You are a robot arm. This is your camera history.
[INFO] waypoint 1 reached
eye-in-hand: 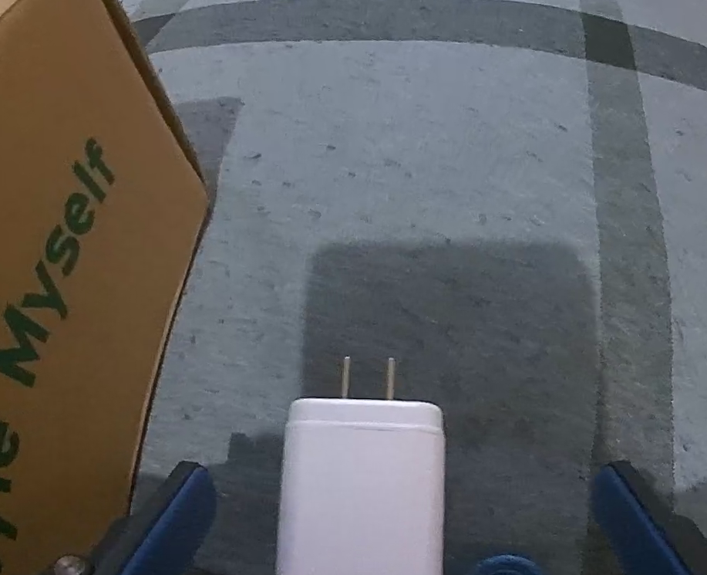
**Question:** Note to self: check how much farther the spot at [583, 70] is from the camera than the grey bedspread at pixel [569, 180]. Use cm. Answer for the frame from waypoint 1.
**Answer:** 3.2 cm.

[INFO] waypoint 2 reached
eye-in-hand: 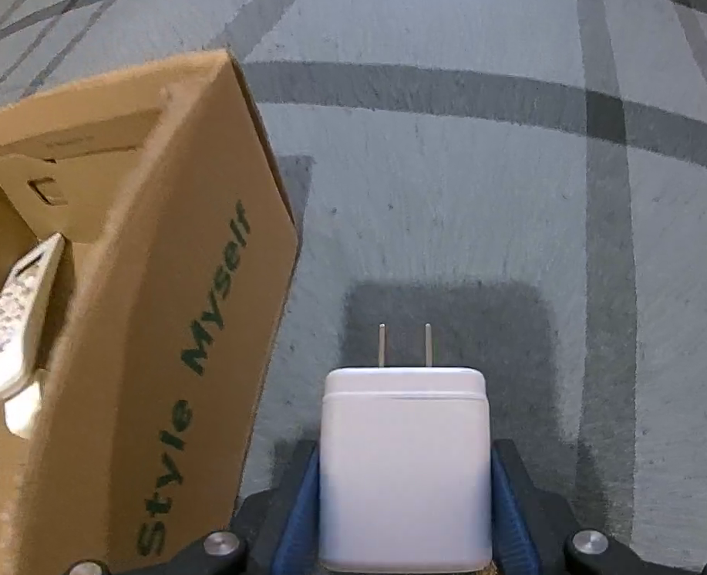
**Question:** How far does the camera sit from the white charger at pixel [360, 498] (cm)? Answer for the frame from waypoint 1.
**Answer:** 10.7 cm.

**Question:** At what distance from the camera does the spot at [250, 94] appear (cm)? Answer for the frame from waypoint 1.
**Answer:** 21.6 cm.

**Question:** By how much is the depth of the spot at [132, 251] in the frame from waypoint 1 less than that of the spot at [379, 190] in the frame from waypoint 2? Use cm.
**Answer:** 12.6 cm.

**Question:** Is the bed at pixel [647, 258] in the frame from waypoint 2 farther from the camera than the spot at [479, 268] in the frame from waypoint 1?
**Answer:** Yes.

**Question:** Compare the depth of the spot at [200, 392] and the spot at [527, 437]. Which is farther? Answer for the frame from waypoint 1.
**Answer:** The spot at [200, 392].

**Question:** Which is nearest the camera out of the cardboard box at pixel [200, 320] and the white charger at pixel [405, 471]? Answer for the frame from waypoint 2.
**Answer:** The white charger.

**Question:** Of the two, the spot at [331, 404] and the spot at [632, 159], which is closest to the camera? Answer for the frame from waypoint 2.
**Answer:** The spot at [331, 404].

